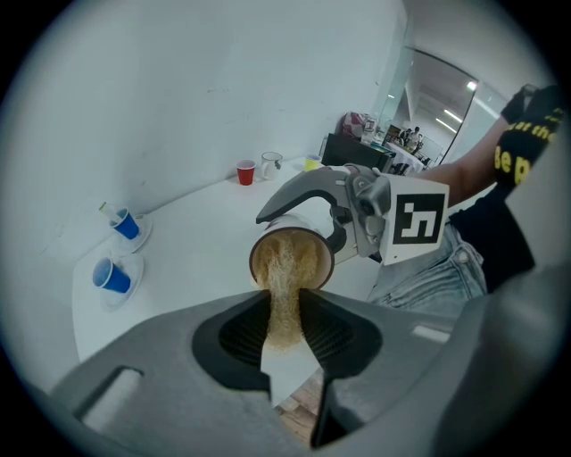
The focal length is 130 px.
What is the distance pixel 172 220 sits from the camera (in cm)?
34.4

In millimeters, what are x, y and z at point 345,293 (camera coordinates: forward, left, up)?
(288, -146, -160)

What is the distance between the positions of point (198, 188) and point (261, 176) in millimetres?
251

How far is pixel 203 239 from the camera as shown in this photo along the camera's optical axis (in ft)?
1.07

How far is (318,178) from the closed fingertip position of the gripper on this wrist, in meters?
0.11

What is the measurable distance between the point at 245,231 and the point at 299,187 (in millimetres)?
258

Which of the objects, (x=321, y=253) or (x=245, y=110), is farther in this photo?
(x=245, y=110)

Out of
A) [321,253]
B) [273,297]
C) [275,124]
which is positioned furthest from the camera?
[275,124]

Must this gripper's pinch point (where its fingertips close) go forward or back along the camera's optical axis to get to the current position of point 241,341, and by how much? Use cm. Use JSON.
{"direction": "back", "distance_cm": 5.2}

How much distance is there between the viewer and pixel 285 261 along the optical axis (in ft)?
0.36

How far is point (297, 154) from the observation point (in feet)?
2.29

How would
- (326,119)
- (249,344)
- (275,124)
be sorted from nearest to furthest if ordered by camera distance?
(249,344), (275,124), (326,119)

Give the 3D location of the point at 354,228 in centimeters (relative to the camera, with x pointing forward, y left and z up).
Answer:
(14.9, -8.3, -0.2)

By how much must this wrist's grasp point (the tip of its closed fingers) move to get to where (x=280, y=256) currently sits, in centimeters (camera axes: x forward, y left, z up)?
(0.2, 1.1, 2.8)

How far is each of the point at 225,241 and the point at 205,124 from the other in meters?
0.36

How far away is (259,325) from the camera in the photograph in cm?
7.9

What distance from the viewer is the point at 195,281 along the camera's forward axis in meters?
0.26

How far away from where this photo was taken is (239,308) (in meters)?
0.07

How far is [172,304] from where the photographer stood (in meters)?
0.21

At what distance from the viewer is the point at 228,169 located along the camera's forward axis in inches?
19.07

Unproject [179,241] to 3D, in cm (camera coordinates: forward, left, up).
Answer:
(30.7, 28.0, -4.0)

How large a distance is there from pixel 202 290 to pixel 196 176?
1.247 ft

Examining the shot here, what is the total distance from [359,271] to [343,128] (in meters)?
0.94

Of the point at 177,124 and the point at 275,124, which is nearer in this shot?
the point at 177,124

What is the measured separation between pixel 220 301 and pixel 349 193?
150mm

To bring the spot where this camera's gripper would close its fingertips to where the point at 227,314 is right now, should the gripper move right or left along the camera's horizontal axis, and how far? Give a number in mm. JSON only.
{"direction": "left", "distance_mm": 36}

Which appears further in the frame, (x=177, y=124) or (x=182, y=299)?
(x=177, y=124)
